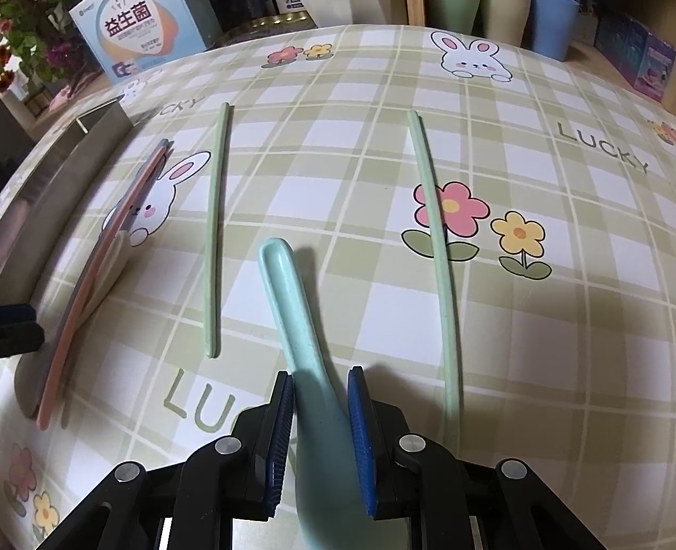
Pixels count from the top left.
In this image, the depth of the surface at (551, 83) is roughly 9.3 in.
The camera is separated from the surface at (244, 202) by 7.4 in.
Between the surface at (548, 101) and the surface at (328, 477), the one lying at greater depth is the surface at (548, 101).
